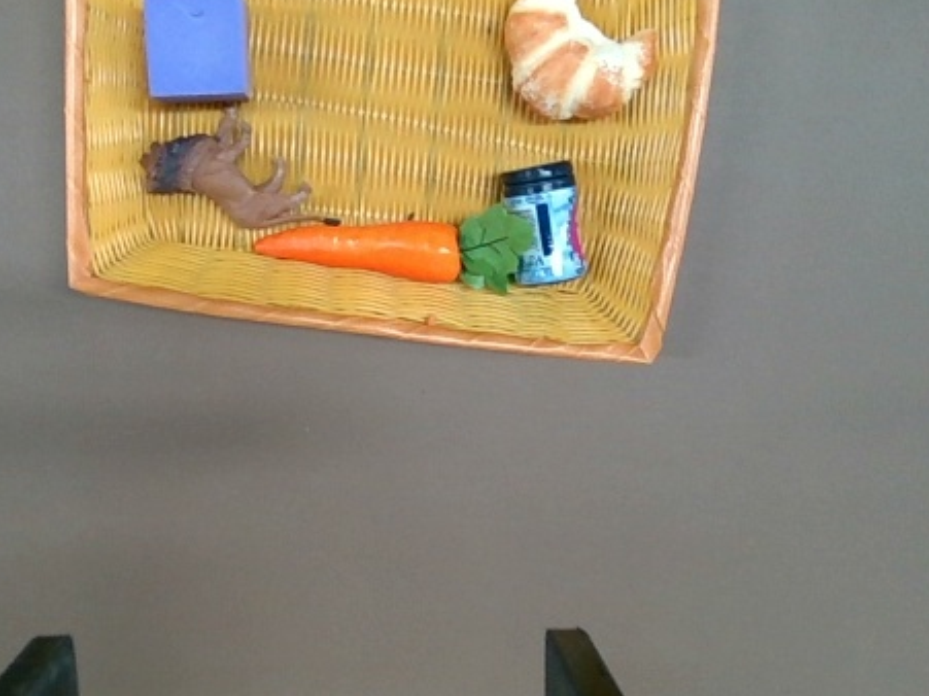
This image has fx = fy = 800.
Q: Tell me how much farther the gripper must advance to line up with the cube at <194, 25>. [m] Return JSON.
A: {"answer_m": 0.347}
Q: What is the two-direction offset between the gripper axis and the cube at <194, 25>? [m] Return JSON. Use signs: + is right and up.
A: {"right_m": -0.091, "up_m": 0.220}
